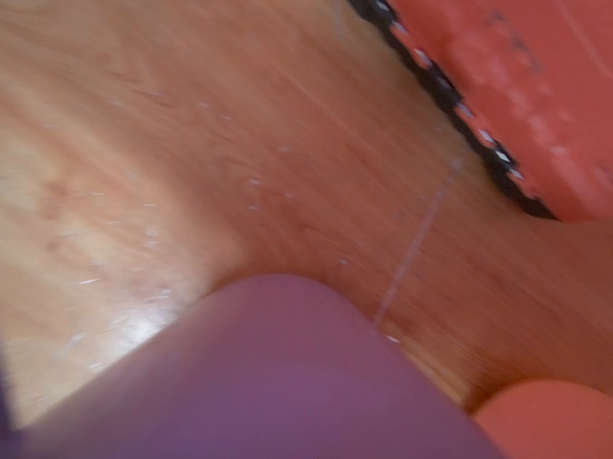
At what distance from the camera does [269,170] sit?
19.5cm

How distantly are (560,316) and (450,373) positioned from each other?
0.364 ft

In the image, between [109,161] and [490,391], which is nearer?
[109,161]

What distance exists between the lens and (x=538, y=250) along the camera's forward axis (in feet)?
0.72

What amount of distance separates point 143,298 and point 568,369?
1.174 ft

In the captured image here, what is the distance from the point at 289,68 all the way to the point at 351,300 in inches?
6.85

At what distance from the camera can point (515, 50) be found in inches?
6.00

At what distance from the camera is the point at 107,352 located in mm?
187

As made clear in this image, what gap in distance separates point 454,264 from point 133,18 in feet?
0.98

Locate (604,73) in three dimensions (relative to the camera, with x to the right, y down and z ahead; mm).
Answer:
(188, -92, 159)

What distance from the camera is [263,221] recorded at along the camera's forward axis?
0.641ft

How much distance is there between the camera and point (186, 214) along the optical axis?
190 mm

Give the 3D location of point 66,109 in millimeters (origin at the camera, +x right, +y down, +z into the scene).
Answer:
(-168, -78, 180)

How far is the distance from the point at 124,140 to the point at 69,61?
0.06 meters

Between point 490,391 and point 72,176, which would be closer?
point 72,176

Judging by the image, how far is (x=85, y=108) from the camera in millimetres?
181

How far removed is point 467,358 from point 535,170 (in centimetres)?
14.6

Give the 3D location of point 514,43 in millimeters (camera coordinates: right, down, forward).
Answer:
(125, -105, 152)

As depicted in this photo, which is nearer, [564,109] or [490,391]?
[564,109]

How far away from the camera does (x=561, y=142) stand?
0.518ft

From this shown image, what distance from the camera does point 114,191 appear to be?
0.18m
